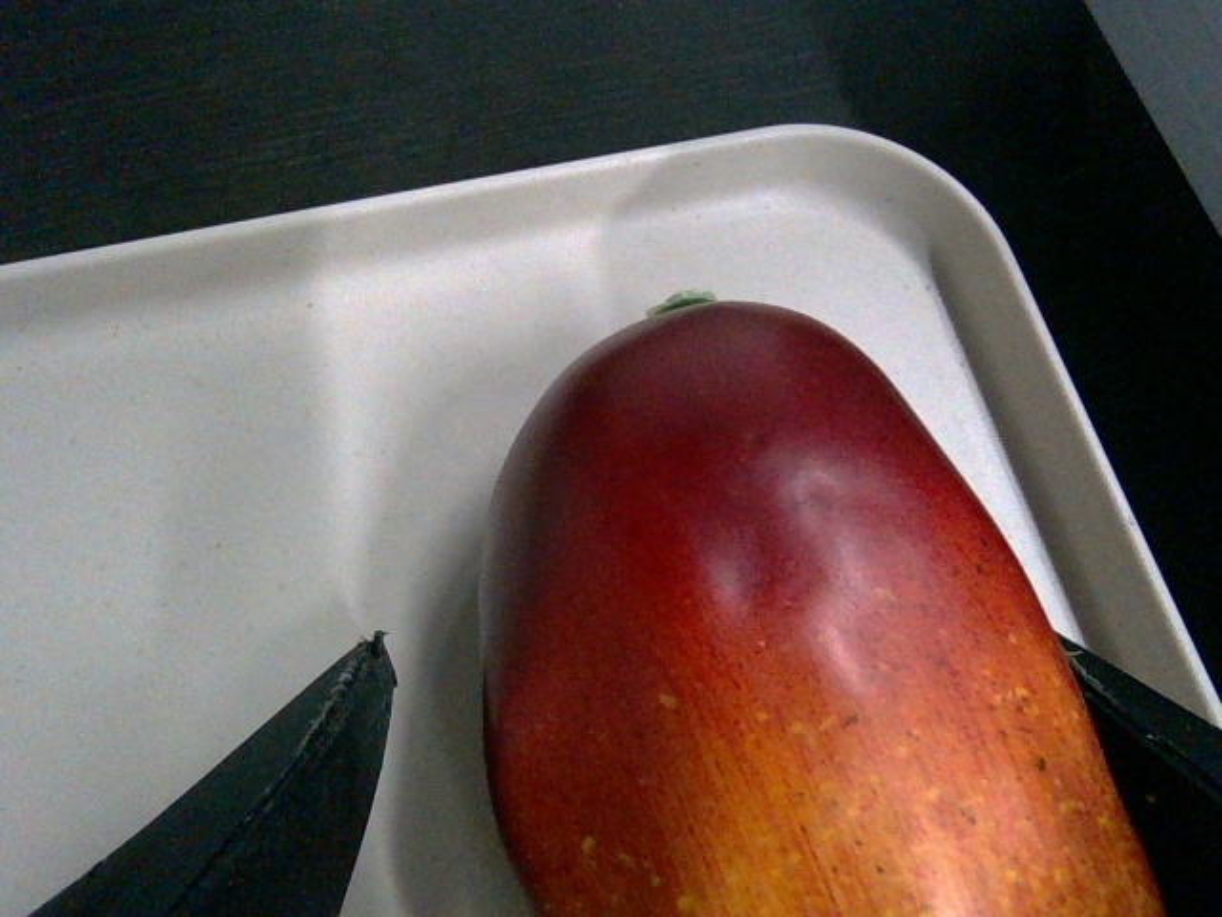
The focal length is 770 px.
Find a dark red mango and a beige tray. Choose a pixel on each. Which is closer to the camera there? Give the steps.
Dark red mango: at (800, 633), depth: about 6.7 cm
Beige tray: at (249, 440), depth: about 12.5 cm
Compare the depths: 6.7 < 12.5
Answer: dark red mango
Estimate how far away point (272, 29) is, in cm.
15.7
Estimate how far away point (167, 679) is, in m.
0.113
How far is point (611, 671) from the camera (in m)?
0.070
